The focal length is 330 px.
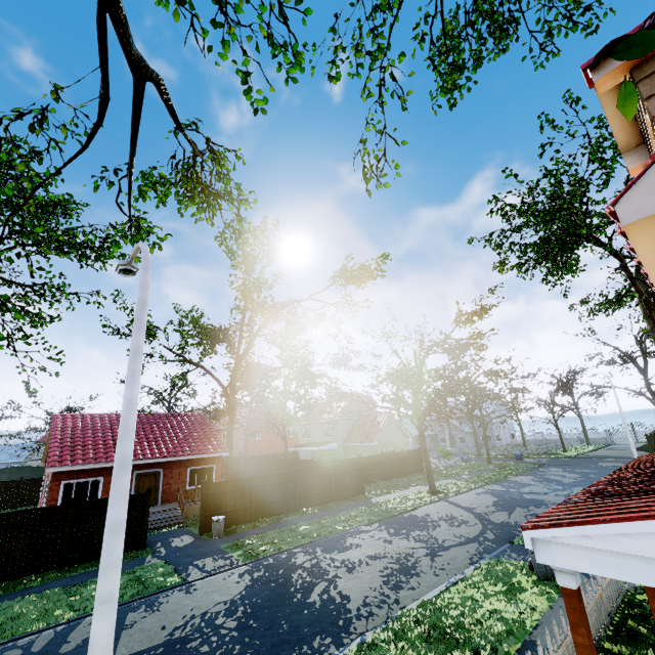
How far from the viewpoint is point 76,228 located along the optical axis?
17.5 meters

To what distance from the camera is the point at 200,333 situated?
3572 centimetres

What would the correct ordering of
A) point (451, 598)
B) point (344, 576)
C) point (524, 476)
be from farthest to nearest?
point (524, 476) → point (344, 576) → point (451, 598)

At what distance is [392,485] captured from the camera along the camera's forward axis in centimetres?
2791

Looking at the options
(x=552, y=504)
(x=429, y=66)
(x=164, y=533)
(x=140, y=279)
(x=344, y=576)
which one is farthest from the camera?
(x=552, y=504)

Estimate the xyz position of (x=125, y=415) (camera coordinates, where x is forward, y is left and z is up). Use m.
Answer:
(4.80, 2.97, -1.28)

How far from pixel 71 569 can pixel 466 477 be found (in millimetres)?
29185

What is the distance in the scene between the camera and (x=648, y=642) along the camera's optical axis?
691cm

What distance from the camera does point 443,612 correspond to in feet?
28.7

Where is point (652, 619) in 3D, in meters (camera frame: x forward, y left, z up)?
(7.65, -7.59, -6.83)

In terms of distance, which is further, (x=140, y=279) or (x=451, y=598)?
(x=451, y=598)

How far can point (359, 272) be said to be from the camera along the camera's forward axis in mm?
30219

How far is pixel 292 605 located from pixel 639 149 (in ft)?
43.4

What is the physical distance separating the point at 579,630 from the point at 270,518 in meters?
19.1

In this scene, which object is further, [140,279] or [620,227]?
[140,279]

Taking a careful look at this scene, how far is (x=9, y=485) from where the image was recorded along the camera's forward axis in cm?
2867

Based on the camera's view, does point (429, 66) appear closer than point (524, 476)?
Yes

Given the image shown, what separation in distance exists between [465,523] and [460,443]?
5081 centimetres

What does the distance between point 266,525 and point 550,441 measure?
66248 mm

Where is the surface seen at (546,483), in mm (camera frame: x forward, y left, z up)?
(25609, -17086, -12204)

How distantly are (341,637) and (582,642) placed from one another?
7.22 m

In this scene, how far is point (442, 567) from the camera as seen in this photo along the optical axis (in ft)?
38.1

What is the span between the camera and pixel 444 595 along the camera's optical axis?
956cm
